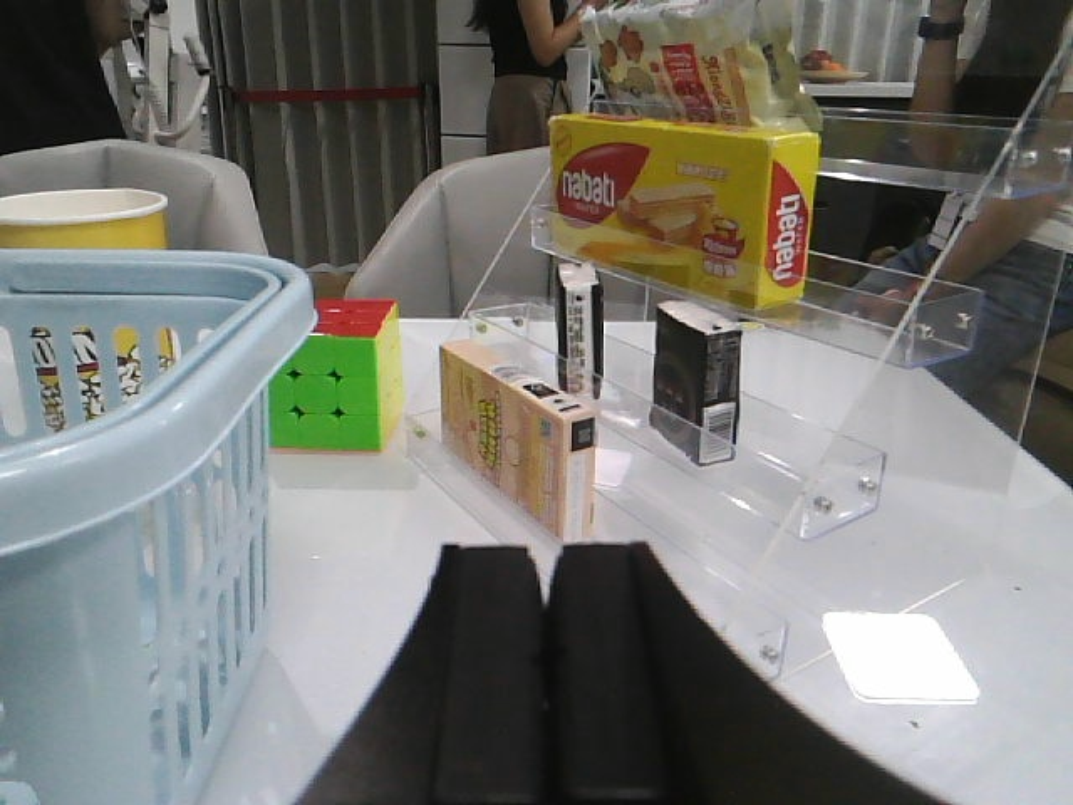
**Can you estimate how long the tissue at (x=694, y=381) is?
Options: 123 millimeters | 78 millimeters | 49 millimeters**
78 millimeters

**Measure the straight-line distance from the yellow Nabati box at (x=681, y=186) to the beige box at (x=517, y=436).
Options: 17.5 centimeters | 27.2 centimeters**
17.5 centimeters

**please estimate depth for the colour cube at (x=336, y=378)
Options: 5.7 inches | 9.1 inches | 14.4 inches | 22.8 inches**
22.8 inches

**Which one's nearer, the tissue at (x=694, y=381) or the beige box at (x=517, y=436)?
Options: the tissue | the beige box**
the tissue

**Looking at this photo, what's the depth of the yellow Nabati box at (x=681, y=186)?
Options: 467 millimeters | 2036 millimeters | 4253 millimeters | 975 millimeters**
467 millimeters

